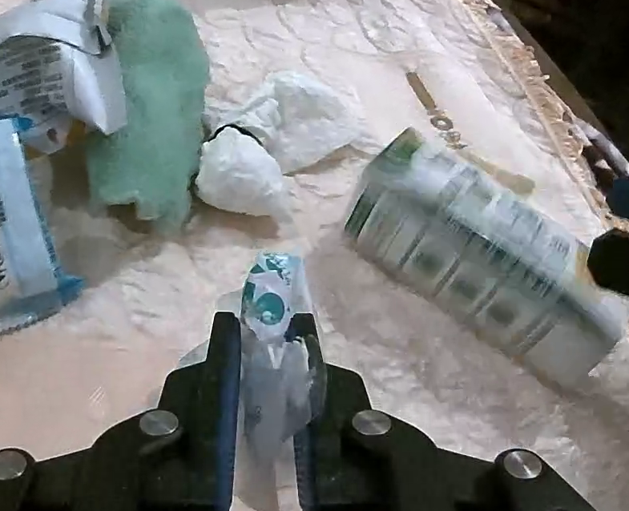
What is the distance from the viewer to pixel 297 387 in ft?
0.31

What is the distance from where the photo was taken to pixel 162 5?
18.9 cm

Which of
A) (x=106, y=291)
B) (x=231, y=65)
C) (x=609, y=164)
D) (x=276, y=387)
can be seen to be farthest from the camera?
(x=609, y=164)

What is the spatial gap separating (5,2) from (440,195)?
0.870 feet

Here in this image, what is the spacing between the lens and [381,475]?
0.248 feet

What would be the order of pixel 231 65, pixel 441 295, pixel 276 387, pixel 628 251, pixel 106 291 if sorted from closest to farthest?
pixel 276 387, pixel 628 251, pixel 106 291, pixel 441 295, pixel 231 65

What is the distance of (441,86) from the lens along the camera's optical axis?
285 millimetres

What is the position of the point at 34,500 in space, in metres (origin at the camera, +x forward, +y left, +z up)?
(0.063, 0.043, -0.041)

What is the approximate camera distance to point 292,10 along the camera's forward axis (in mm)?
289

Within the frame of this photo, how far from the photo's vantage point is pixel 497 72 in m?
0.31

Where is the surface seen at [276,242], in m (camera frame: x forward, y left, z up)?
(0.203, 0.015, 0.005)

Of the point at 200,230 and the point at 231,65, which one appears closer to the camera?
the point at 200,230

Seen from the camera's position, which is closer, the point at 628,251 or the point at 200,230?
the point at 628,251

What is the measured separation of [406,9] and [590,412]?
27.8 centimetres

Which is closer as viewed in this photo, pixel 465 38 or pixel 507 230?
pixel 507 230

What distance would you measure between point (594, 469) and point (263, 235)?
0.18m

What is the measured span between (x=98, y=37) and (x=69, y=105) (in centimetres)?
3.0

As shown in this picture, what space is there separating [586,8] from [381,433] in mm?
1539

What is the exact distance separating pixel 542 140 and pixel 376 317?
7.21 inches

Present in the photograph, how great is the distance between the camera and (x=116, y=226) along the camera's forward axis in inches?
7.37

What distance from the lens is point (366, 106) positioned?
10.24 inches

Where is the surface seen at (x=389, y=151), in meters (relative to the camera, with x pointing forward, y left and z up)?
(0.186, -0.029, 0.039)

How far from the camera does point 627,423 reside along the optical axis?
0.623 feet
